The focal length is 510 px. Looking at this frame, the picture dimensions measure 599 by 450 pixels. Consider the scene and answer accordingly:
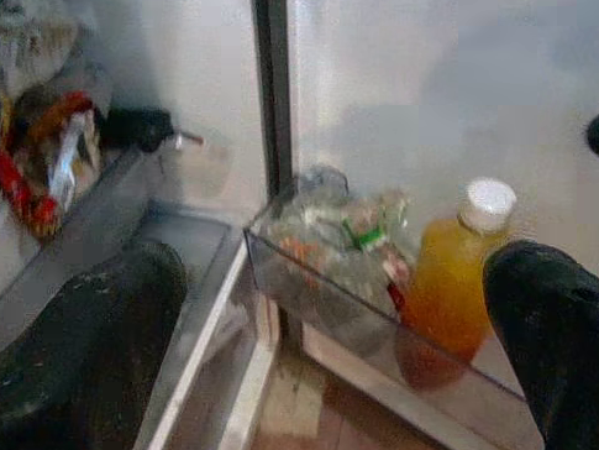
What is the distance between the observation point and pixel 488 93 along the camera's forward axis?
357mm

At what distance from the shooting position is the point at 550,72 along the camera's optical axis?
329 millimetres

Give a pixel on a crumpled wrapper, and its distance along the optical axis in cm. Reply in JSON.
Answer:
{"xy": [336, 236], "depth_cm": 43.4}

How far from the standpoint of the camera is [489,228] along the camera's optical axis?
31.4 centimetres

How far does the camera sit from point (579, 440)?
0.229ft

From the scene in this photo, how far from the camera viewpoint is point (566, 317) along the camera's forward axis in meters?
0.07

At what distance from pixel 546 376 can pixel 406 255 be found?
356 mm

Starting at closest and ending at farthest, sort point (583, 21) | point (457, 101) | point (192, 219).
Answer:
1. point (583, 21)
2. point (457, 101)
3. point (192, 219)

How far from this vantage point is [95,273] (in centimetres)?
7.9

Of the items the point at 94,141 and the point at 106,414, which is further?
the point at 94,141

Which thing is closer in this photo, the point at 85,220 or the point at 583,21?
the point at 583,21

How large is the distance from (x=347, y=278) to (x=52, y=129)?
27.6cm

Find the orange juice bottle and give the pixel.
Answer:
(450, 276)

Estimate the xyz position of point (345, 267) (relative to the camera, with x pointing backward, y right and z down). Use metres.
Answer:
(-0.416, 0.038, 0.036)

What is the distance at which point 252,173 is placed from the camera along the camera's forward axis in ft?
1.74

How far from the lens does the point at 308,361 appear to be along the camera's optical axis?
0.80 meters

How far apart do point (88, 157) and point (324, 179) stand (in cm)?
20.9

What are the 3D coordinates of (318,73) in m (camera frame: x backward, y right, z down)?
(-0.411, 0.015, -0.121)

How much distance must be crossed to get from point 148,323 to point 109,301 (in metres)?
0.01
